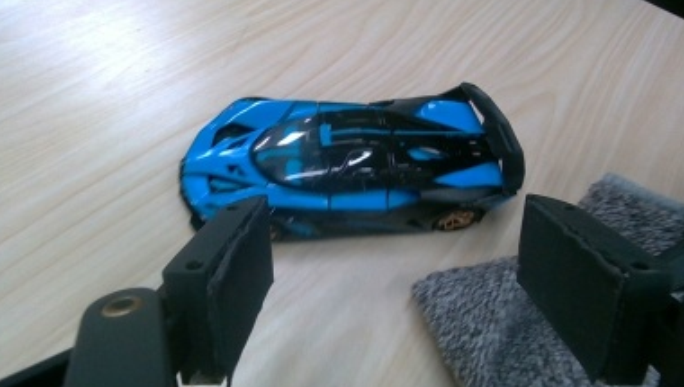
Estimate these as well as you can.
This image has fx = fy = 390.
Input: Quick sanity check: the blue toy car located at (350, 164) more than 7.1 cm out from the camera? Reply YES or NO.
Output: YES
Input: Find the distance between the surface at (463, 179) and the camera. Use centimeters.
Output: I'd say 17.0 cm.
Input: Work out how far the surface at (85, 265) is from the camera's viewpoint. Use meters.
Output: Its depth is about 0.160 m.
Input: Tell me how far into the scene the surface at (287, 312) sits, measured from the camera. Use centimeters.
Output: Its depth is about 15.8 cm.
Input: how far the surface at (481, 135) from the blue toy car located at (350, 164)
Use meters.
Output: ~0.067 m
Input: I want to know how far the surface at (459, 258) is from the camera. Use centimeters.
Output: Maybe 17.9 cm.
